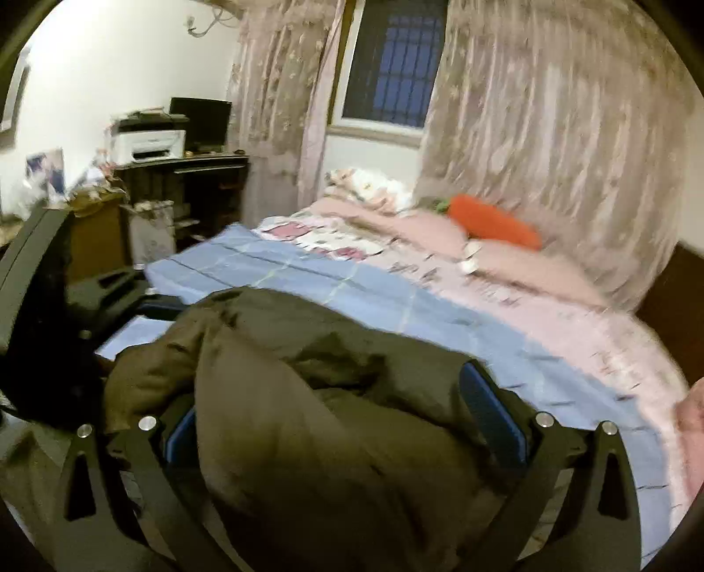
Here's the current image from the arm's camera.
**The spot at (x=214, y=278) nearer to the lens than the spot at (x=532, y=307)? True or false?**
True

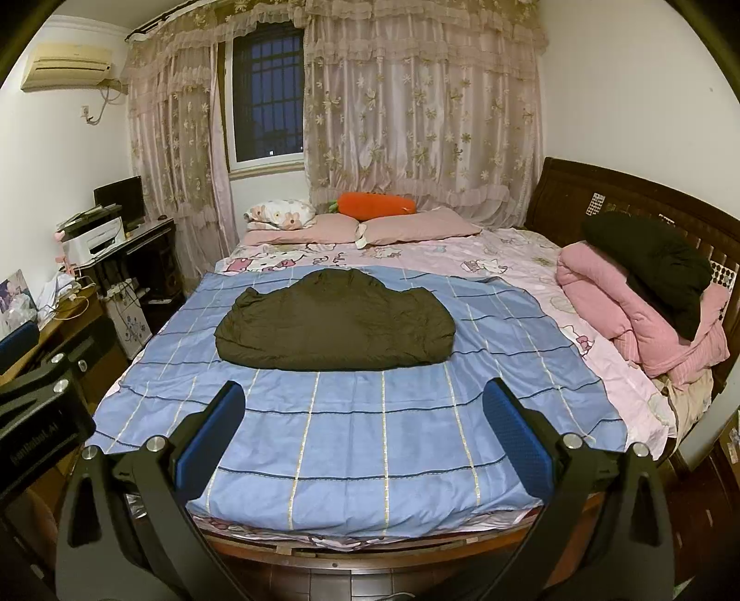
**The spot at (x=337, y=100) nearer to the lens than the spot at (x=420, y=193)? True or false?**
True

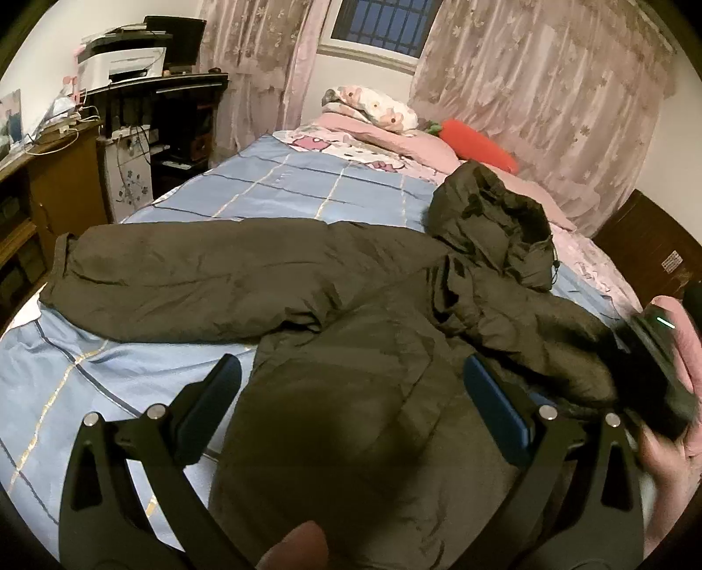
**The spot at (x=290, y=261) nearer to the lens than the spot at (x=529, y=413)? True or false?**
False

